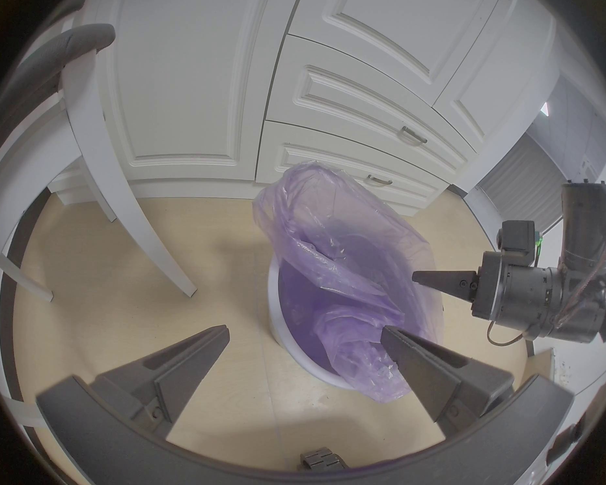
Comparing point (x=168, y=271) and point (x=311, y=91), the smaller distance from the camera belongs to point (x=168, y=271).
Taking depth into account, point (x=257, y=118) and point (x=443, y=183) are 76.2cm apart.
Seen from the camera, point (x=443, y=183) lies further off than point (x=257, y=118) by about 26.8cm.
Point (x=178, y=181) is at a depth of 40.2cm.
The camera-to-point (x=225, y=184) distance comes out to 45.6cm.
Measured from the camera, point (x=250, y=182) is 46.9cm away.
